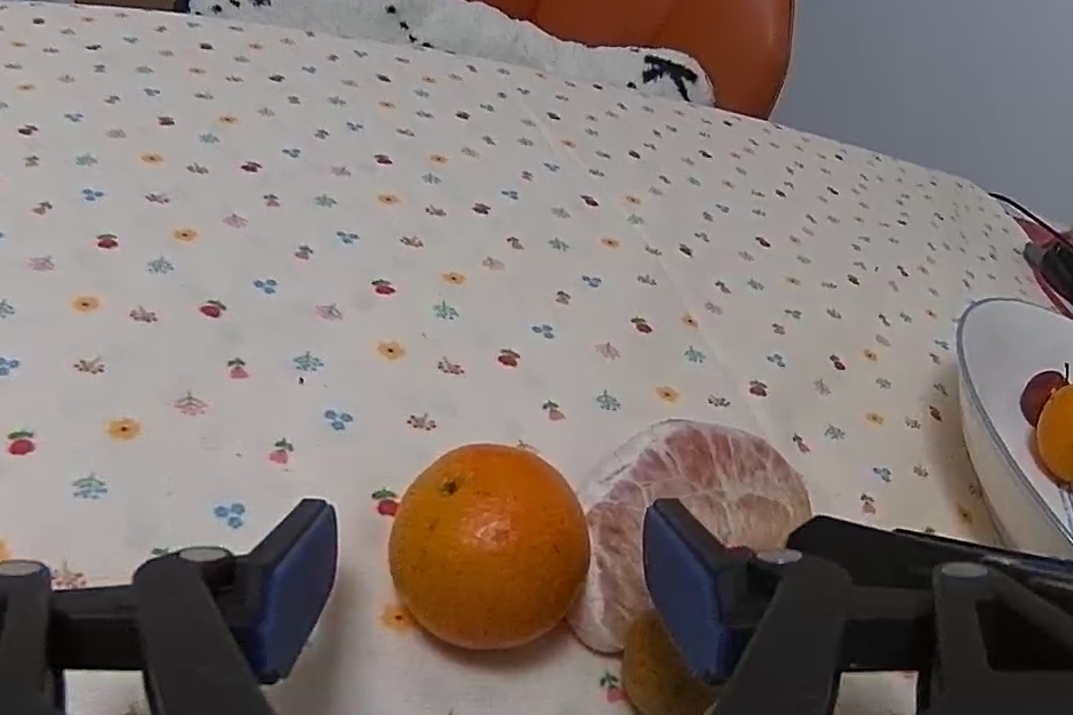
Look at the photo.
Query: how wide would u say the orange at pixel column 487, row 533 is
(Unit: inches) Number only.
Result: 1.6
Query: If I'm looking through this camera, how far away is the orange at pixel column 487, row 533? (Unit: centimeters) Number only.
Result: 16.1
